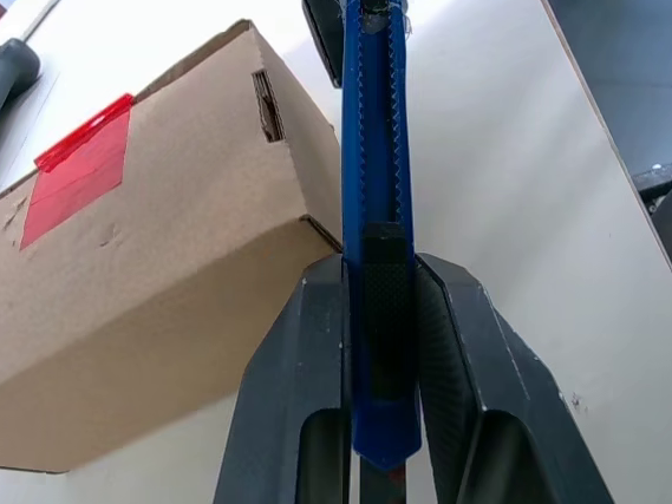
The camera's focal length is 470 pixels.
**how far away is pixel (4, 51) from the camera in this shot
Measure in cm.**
55.7

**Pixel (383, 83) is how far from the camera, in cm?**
11.0

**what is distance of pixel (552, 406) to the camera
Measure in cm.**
6.0

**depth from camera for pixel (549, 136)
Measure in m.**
0.173

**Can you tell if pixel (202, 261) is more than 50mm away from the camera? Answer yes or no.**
yes

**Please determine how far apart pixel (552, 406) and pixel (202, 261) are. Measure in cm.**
8.7

